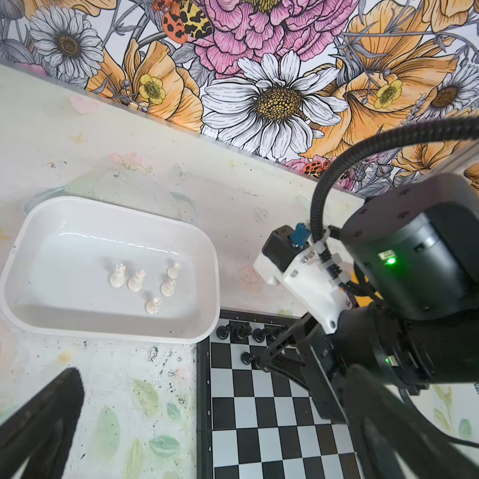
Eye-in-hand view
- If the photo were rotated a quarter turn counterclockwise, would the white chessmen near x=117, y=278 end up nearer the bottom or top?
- bottom
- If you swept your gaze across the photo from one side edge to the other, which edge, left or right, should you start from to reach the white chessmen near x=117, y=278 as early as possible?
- left
